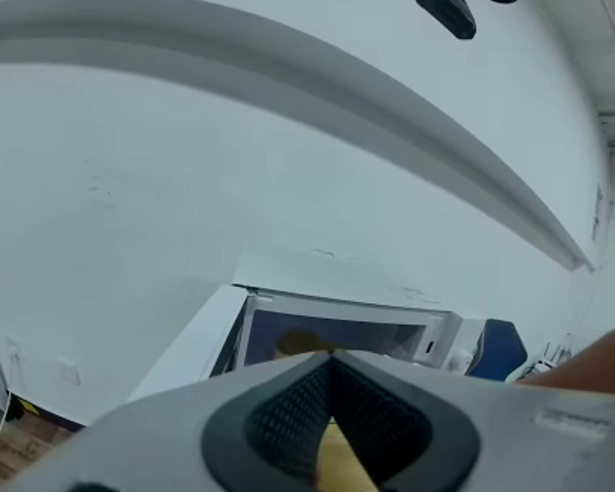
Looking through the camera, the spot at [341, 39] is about 43.6 cm away.
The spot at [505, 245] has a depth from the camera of 94.6 cm.
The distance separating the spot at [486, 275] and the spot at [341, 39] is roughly 114.4 cm.
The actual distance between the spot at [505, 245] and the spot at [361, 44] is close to 114.7 cm.
